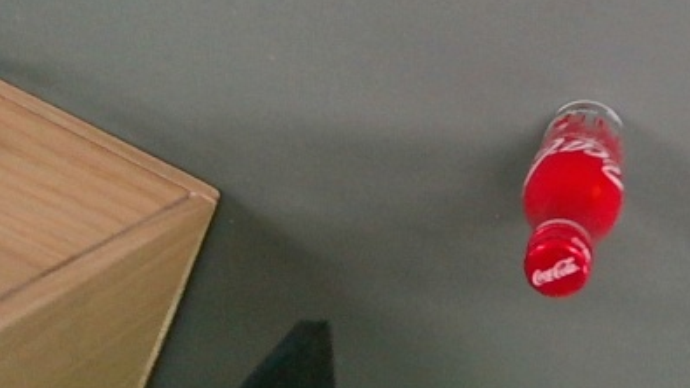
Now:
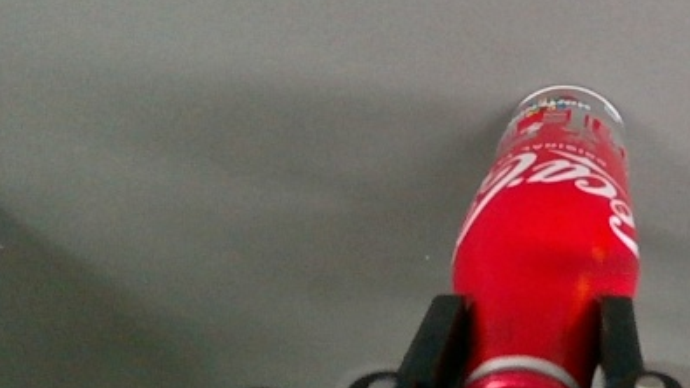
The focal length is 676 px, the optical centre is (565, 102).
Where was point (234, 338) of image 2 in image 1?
[375, 275]
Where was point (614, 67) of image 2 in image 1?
[606, 87]
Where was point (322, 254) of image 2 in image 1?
[429, 216]
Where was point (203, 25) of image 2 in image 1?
[352, 76]
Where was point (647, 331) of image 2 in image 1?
[642, 259]
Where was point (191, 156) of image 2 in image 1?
[346, 157]
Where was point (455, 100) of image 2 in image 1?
[508, 113]
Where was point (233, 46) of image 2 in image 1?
[370, 88]
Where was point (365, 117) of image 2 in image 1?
[453, 127]
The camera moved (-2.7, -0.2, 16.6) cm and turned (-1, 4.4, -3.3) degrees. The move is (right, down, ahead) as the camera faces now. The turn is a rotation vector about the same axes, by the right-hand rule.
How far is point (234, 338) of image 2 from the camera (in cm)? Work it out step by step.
Same point in image 1: (375, 275)
Lens distortion: small
With the camera's turn undone = (375, 275) rotated by (1, -4.4, 3.3) degrees = (309, 254)
Disparity in y = 254 - 338 = -84 px
Pixels from centre = 254 - 102 = 152 px
Depth = (focal length * move down - pixels from centre * move ahead) / disparity = (676 * (-0.2) - 152 * 16.6) / (-84) = (-135.2 - 2523.2) / (-84) = -2658.4 / (-84) = 31.6 cm
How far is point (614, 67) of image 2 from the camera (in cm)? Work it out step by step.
Same point in image 1: (606, 87)
Lens distortion: small
With the camera's turn undone = (606, 87) rotated by (1, -4.4, 3.3) degrees = (555, 76)
Disparity in x = 555 - 614 = -59 px
Pixels from centre = 555 - 565 = -10 px
Depth = (focal length * move right - pixels from centre * move ahead) / disparity = (676 * (-2.7) - (-10) * 16.6) / (-59) = (-1825.2 - (-166)) / (-59) = -1659.2 / (-59) = 28.1 cm
